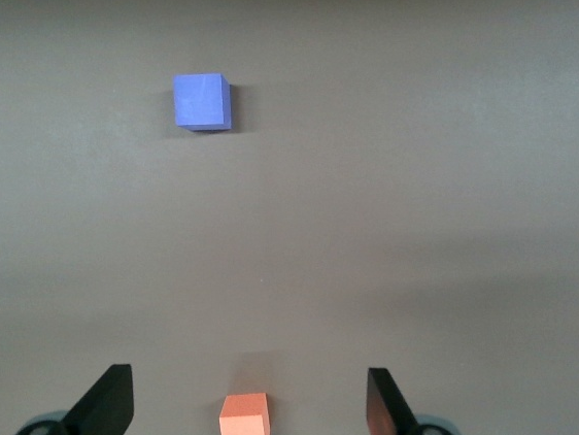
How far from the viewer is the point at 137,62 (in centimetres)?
54.0

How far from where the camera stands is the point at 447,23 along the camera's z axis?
529 mm

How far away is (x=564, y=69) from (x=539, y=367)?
41.5cm

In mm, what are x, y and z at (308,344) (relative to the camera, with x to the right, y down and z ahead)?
(28, 187, 579)

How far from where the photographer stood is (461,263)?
0.563 meters

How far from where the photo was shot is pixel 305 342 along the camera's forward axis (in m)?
0.579

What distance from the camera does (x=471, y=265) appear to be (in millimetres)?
563

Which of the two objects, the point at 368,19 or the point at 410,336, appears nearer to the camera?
the point at 368,19

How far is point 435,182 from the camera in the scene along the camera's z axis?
55.2 centimetres

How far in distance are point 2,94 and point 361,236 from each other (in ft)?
1.766

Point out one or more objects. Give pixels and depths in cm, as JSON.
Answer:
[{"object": "orange block", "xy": [244, 425], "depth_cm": 53.4}, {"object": "purple block", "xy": [201, 100], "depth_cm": 48.4}]

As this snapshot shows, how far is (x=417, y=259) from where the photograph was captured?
56.3 centimetres

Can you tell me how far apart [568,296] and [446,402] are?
0.230 m

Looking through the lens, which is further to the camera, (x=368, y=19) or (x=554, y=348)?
(x=554, y=348)

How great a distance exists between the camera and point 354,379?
0.584 metres

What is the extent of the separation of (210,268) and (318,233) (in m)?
0.163

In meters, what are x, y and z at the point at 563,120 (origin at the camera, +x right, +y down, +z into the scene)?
(0.365, -0.130, 0.540)
